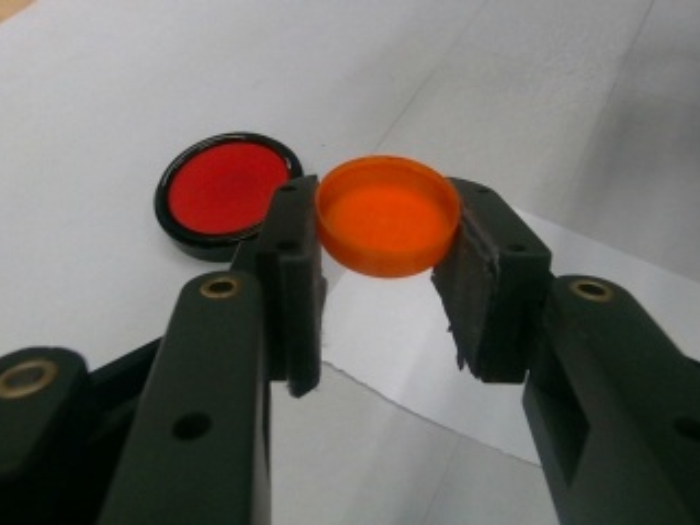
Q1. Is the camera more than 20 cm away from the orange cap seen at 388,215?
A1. No

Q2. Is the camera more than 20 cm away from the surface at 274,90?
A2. Yes

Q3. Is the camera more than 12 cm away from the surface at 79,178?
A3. Yes

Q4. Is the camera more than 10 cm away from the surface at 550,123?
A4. Yes

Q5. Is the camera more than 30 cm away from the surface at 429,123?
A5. No

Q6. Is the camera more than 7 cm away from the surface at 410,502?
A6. Yes

